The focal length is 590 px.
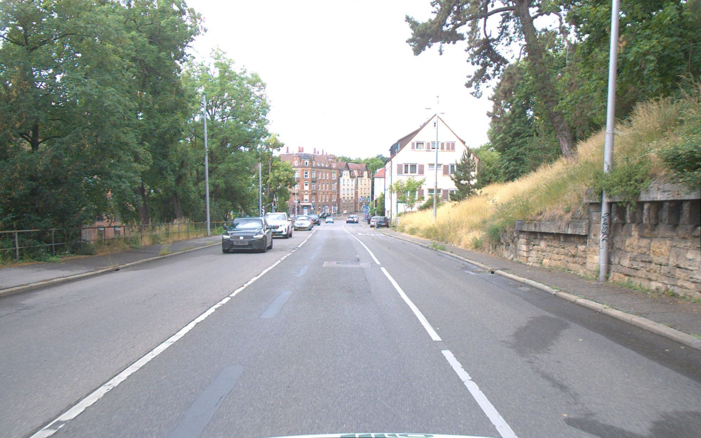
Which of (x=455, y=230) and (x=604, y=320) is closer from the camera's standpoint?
(x=604, y=320)

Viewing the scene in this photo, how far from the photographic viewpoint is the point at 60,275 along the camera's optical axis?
1466cm

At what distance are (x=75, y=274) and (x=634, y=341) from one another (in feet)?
42.4

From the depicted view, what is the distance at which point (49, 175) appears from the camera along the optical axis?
711 inches

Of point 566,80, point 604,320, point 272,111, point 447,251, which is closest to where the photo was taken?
point 604,320

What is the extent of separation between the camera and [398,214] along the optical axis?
6571 centimetres

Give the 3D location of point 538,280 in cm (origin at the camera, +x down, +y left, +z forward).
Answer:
(145, -426, 1377)

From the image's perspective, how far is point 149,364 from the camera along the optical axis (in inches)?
238

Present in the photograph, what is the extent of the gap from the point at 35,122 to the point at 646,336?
17298 millimetres

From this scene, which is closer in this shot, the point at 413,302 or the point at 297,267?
the point at 413,302

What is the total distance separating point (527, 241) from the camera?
18413mm

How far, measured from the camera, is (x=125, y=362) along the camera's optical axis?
20.4 feet

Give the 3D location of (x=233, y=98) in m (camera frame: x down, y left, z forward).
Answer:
(-9.41, 10.41, 49.78)

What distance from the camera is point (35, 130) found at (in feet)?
69.1

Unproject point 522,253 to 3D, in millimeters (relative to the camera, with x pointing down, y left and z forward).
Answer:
(1178, -5329, 18919)

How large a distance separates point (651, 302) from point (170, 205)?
33.2m

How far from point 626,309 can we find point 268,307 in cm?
586

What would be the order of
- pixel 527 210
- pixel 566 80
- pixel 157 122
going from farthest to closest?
pixel 157 122, pixel 566 80, pixel 527 210

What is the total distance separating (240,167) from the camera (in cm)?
4948

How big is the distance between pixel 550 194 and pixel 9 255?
1552 centimetres

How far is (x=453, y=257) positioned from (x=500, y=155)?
4721cm

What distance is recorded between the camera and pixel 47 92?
72.7 feet

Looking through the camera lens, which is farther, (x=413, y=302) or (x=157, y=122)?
(x=157, y=122)
